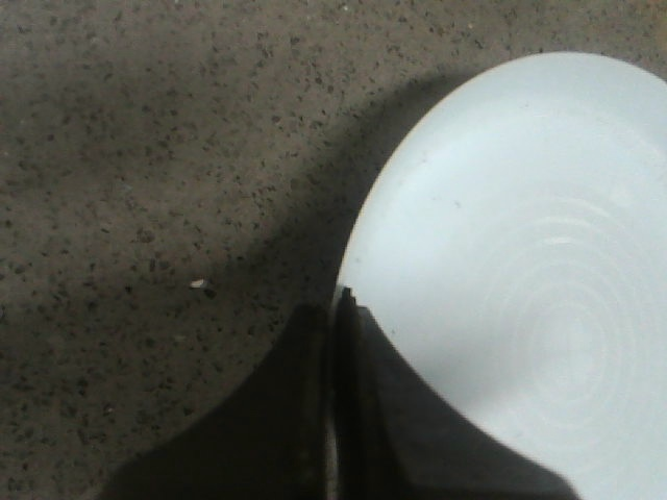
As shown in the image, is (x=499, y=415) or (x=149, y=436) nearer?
(x=149, y=436)

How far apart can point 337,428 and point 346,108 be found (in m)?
0.12

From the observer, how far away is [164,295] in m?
0.15

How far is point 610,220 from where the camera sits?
7.79 inches

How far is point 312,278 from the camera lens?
0.17 m

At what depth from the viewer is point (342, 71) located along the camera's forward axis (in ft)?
0.62

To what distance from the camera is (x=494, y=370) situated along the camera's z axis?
17.7 cm

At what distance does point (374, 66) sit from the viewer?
0.20 metres

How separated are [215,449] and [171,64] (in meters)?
0.14

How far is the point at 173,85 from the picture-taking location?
167 millimetres

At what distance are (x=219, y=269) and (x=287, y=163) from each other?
4.3 cm

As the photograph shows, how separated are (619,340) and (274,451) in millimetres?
175

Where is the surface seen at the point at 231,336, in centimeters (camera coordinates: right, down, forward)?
(-3.2, 3.4, 15.8)

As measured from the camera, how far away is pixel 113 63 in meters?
0.16

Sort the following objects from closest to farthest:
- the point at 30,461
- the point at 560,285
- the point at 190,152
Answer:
the point at 30,461, the point at 190,152, the point at 560,285

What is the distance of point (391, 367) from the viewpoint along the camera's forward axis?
0.09m

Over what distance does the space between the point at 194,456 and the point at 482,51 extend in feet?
0.65

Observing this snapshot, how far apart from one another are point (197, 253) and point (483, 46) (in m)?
0.14

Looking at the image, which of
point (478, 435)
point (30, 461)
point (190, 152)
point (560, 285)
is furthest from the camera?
point (560, 285)

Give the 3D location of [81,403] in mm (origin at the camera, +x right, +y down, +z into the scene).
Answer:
(-69, 49, 142)

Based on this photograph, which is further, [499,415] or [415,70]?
[415,70]

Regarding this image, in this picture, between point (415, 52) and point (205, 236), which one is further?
point (415, 52)

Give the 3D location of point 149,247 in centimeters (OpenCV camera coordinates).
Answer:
(-5.6, 0.6, 15.5)
